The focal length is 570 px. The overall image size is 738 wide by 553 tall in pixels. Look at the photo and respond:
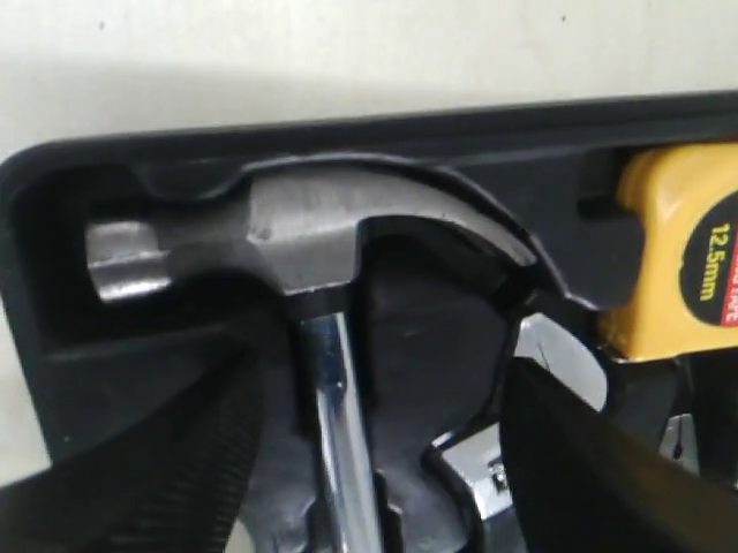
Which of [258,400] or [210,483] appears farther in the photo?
[258,400]

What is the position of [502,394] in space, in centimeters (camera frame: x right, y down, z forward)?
(2.8, 2.9, 11.9)

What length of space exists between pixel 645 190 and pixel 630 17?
4.9cm

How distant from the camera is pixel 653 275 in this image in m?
0.146

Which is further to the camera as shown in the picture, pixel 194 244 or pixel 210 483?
pixel 194 244

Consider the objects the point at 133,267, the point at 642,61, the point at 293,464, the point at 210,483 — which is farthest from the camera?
the point at 642,61

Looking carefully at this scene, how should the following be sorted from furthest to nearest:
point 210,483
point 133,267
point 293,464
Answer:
point 293,464 → point 133,267 → point 210,483

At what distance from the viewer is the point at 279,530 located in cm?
13.9

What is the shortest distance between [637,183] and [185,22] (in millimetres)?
114

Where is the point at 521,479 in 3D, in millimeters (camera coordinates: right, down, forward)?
(28, 42, 106)

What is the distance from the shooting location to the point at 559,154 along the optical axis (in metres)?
0.128

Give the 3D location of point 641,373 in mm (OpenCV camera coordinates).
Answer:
(77, 34, 161)

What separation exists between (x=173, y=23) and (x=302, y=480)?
109 mm

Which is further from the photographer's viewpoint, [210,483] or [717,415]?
[717,415]

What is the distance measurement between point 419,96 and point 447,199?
0.108 ft

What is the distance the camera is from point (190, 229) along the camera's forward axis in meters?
0.116

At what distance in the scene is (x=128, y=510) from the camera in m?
0.060

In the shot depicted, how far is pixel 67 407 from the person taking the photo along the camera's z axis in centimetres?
11.6

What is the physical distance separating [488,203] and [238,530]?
98 mm

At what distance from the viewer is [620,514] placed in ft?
0.222

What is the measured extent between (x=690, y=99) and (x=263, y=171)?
10.0cm

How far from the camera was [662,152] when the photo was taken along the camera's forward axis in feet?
0.464

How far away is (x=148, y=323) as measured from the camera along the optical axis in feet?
0.388
